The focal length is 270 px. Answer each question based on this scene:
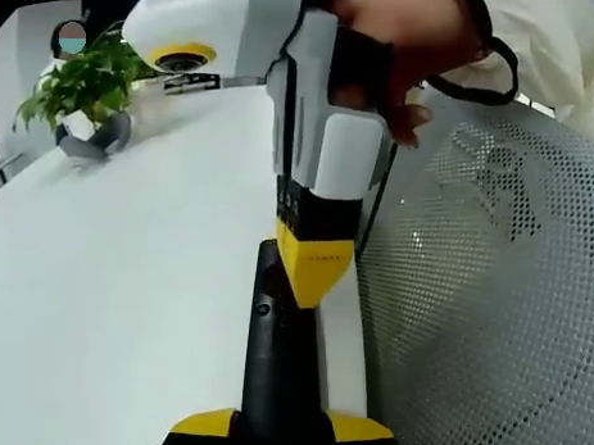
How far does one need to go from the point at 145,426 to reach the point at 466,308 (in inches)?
7.39

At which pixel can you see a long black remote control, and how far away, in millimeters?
[279,355], 122 millimeters

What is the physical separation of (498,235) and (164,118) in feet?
2.24

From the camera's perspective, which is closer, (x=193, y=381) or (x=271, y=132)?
(x=193, y=381)

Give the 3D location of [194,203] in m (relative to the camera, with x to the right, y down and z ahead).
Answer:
(-0.109, -0.024, 0.277)

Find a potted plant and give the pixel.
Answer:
(78, 76)

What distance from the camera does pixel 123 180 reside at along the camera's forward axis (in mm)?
350

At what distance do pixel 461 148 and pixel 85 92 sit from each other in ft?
2.19

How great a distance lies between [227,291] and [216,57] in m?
0.14

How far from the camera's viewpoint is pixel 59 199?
0.33 m

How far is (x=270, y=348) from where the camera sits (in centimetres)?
12.6

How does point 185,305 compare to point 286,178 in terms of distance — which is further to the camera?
point 185,305

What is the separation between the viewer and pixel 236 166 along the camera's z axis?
0.36m

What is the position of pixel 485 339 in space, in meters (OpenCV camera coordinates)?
(0.099, 0.054, 0.105)

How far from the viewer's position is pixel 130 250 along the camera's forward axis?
0.21 meters

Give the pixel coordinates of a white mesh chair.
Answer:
(502, 330)

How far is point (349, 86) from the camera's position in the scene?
8.5cm

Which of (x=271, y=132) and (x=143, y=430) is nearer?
(x=143, y=430)

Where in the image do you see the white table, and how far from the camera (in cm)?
[78, 305], 15.7 cm

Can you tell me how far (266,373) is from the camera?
115 mm

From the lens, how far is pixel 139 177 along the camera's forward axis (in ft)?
1.15
